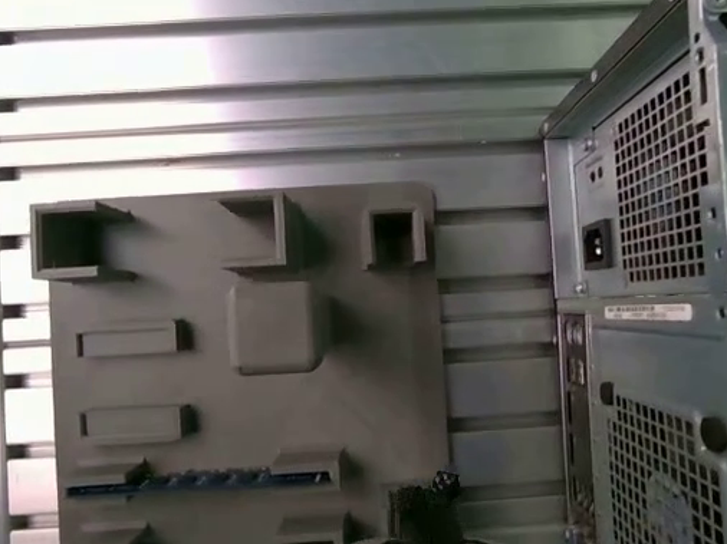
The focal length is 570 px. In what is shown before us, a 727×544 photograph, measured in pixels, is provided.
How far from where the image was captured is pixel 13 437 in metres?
0.328

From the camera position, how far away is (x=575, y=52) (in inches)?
13.13

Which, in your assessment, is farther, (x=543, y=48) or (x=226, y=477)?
(x=543, y=48)

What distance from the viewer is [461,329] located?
32.6cm

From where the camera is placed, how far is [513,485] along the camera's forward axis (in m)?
0.319

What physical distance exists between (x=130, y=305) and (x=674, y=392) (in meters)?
0.273

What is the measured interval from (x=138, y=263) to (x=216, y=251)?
0.145ft

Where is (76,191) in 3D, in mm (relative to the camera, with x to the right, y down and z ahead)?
(-165, -46, 336)

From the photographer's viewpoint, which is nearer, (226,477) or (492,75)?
(226,477)

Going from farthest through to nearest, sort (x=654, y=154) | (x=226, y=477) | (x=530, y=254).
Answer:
(x=530, y=254), (x=226, y=477), (x=654, y=154)

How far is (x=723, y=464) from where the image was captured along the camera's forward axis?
0.163 meters

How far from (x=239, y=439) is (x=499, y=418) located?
0.148 meters

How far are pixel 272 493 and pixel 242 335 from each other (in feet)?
0.555

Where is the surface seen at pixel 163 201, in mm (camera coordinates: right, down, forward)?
(-112, -39, 326)

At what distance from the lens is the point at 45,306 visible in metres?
0.334

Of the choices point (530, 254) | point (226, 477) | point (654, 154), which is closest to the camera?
point (654, 154)

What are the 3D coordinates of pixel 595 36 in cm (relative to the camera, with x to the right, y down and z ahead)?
(13.8, -14.0, 33.4)

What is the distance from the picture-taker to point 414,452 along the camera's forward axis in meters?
0.315

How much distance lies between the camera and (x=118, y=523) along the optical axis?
31.6 cm

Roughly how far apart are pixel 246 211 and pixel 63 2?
17.3cm

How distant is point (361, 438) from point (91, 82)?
0.259m

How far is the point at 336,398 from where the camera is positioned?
318mm

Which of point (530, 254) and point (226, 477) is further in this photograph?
point (530, 254)
